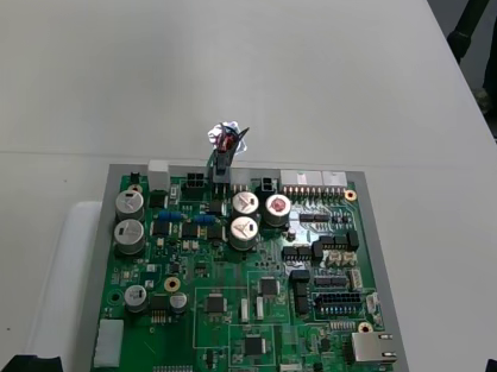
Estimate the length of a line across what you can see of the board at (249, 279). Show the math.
Actual size ≈ 17.1 cm
Edge pixels: (105, 282), (373, 278)
Size in pixels = √((373 − 105)² + (282 − 278)²) = 268 px
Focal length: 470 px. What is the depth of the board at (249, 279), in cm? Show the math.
Distance from the camera = focal length × actual size ÷ size in pixels = 470 × 17.1 ÷ 268 = 30.0 cm
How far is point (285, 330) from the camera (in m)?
0.283
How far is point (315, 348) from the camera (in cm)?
27.9
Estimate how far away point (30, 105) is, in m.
0.551
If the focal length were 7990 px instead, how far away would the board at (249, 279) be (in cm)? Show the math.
Distance from the camera = focal length × actual size ÷ size in pixels = 7990 × 17.1 ÷ 268 = 509.8 cm
